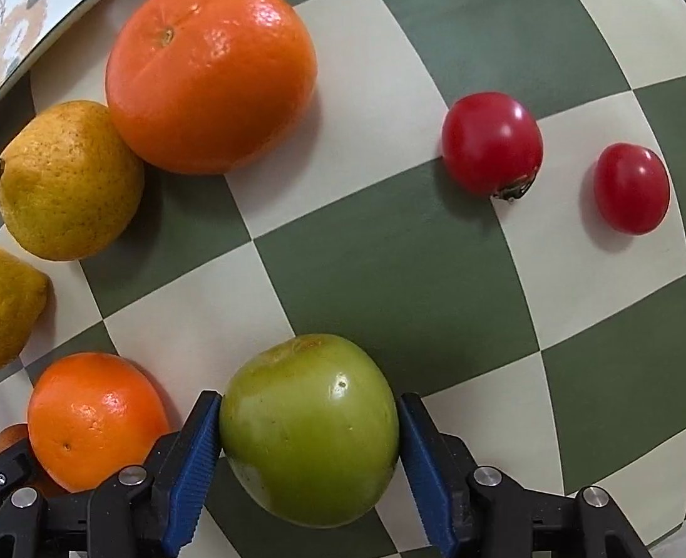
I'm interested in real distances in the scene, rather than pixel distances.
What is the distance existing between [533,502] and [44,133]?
166 mm

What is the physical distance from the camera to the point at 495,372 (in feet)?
0.420

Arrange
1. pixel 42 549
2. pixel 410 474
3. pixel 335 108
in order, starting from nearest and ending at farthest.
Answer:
pixel 42 549 < pixel 410 474 < pixel 335 108

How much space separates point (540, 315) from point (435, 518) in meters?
0.082

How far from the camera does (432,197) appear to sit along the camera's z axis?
0.404ft

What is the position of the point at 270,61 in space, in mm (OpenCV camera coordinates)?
(-17, -54, 84)

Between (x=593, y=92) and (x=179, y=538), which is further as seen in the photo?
(x=593, y=92)

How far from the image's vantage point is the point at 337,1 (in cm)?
11.6

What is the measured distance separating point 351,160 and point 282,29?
51 millimetres

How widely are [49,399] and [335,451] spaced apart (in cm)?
9.9

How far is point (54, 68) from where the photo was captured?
130 millimetres

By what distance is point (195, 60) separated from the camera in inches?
3.08

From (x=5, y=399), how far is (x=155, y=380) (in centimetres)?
14.1

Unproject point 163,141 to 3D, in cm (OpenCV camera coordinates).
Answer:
(-4.6, -3.7, 8.9)

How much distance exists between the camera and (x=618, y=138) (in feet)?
0.361

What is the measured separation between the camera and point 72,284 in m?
0.146

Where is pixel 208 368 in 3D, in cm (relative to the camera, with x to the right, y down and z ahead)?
(-5.3, 3.5, 14.2)

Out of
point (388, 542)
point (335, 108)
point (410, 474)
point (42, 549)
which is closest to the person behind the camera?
point (42, 549)

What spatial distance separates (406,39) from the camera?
4.56 inches

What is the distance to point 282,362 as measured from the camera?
9.4cm

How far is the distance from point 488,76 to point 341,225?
0.075m

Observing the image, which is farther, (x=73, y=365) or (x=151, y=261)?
(x=151, y=261)

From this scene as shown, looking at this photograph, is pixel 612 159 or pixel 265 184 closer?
pixel 612 159
